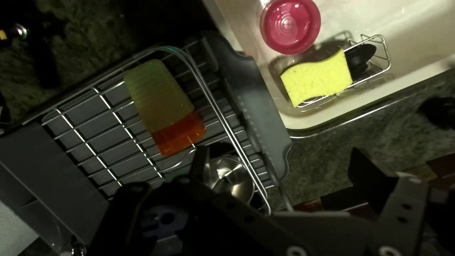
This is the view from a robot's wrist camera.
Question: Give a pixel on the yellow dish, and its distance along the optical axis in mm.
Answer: not found

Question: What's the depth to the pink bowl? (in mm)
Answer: 586 mm

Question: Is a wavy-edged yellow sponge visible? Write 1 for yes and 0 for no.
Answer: 1

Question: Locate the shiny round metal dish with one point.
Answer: (x=234, y=179)

